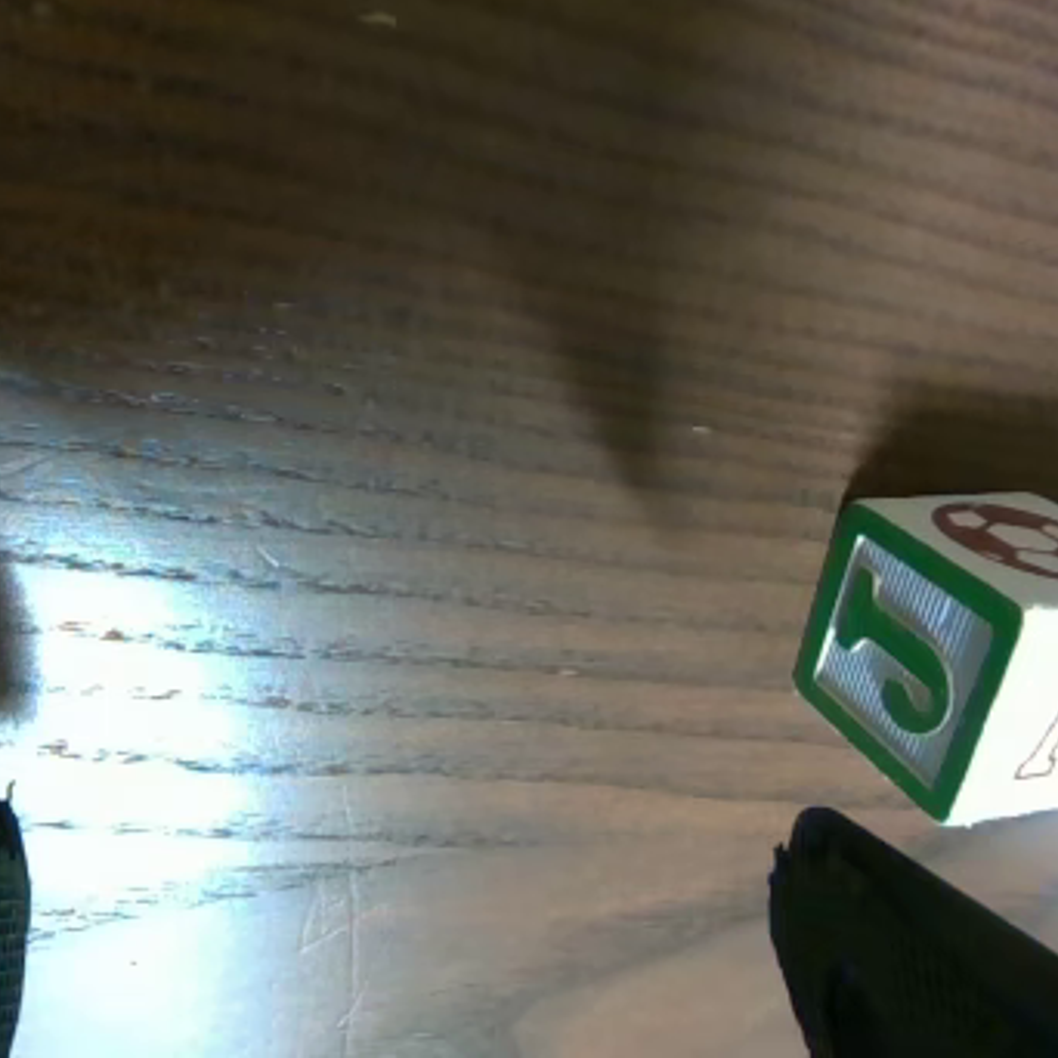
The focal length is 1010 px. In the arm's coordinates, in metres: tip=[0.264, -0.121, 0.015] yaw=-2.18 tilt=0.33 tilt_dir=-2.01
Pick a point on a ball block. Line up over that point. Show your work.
Ball block: pixel (997, 641)
Spot straight below the gripper: (324, 701)
Error right in the image ≈ 0.055 m
Error up in the image ≈ 0.021 m
Image right, in the arm's axes = (cos(yaw), sin(yaw)) = (cos(-2.18), sin(-2.18)) = (-0.572, -0.820)
Image up, in the arm's axes = (-sin(yaw), cos(yaw)) = (0.820, -0.572)
Move = error right × image right + error up × image up = 0.055 × (-0.572, -0.820) + 0.021 × (0.820, -0.572) = (-0.014, -0.057) m
Goal = tip + move = (0.264, -0.121) + (-0.014, -0.057) = (0.250, -0.178) m
Length of the move = √((-0.014)² + (-0.057)²) = 0.059 m
Already lined up (within 0.02 m)? 0.059 ≥ 0.02, so no
